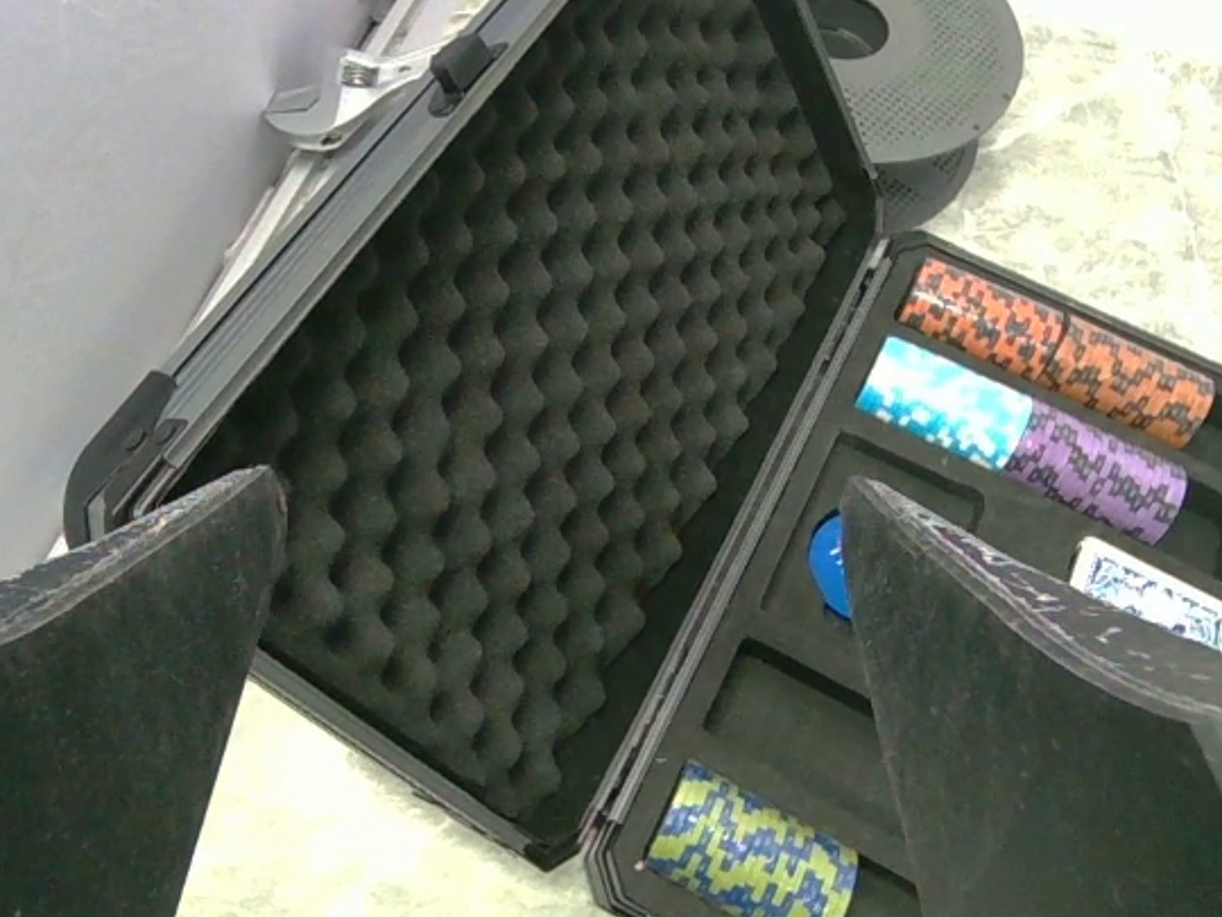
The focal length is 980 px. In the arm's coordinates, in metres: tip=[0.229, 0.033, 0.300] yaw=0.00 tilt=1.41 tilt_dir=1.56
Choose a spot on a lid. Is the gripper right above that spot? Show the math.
Lid: at (503, 363)
Where the gripper would land: (530, 754)
Error right in the image: about -0.016 m
Error up in the image: about 0.111 m
Image right, in the arm's axes = (cos(yaw), sin(yaw)) = (cos(0.00), sin(0.00)) = (1.000, 0.000)
Image up, in the arm's axes = (-sin(yaw), cos(yaw)) = (0.000, 1.000)
Move = error right * image right + error up * image up = -0.016 * (1.000, 0.000) + 0.111 * (0.000, 1.000) = (-0.016, 0.111) m
Target = tip + move = (0.229, 0.033) + (-0.016, 0.111) = (0.213, 0.144) m
Length of the move = sqrt((-0.016)^2 + 0.111^2) = 0.112 m
Lined up (within 0.02 m)? 0.112 >= 0.02, so no
